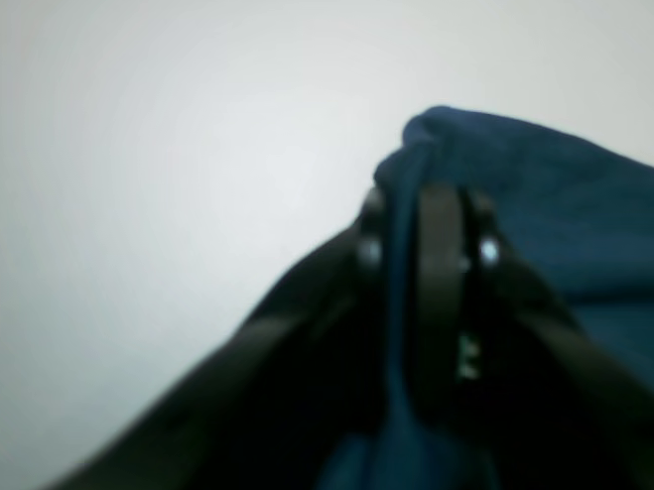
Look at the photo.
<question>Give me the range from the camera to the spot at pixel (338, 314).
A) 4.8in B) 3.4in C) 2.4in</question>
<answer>B</answer>
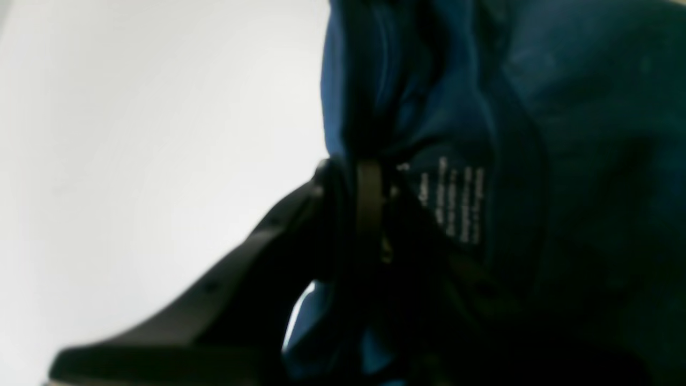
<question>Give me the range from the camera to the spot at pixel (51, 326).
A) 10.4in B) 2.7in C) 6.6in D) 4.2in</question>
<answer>C</answer>
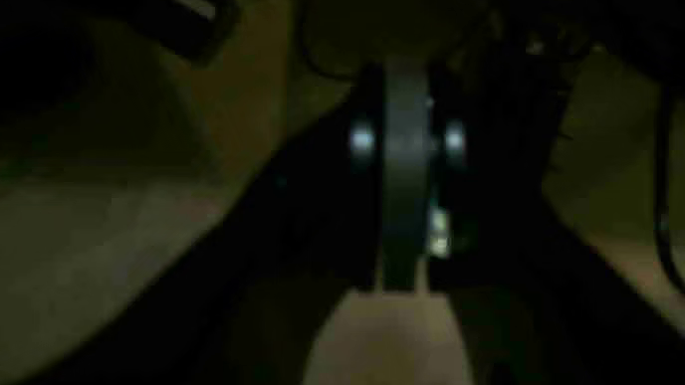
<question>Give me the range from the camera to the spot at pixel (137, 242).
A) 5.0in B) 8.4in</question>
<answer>B</answer>
